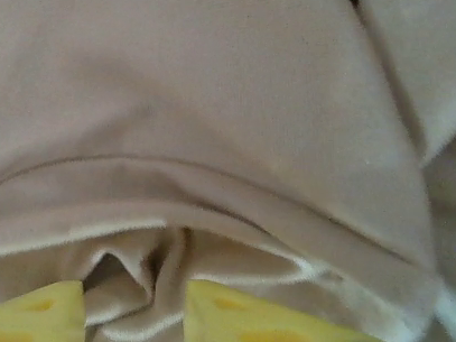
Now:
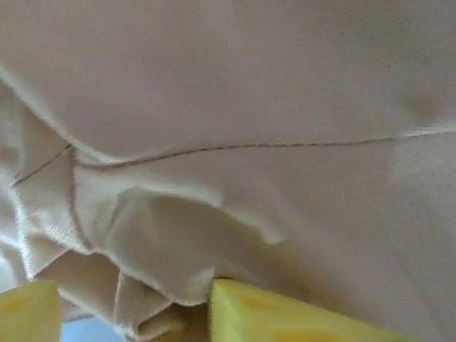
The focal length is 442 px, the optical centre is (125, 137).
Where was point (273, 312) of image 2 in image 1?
on the gripper
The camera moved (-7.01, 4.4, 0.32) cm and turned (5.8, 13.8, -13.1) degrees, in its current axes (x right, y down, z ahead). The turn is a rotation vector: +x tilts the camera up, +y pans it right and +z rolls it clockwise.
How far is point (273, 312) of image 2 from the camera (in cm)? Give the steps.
Match in image 1: it moves with the camera, so can't triangulate
Depth ~ 7.4 cm
